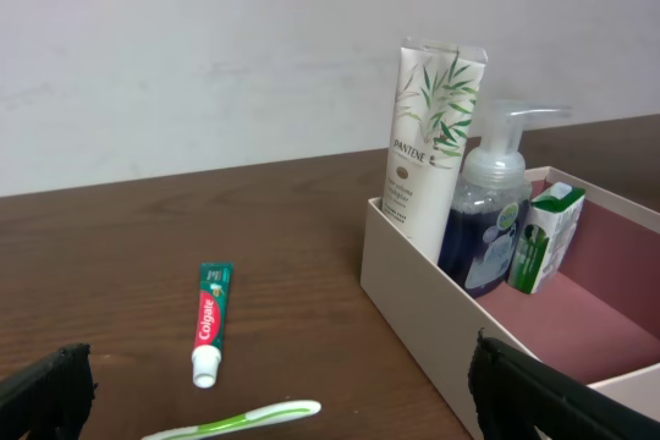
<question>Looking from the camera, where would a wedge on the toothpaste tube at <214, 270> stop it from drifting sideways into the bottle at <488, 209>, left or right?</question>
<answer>Right</answer>
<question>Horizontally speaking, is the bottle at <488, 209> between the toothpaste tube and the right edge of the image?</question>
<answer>Yes</answer>
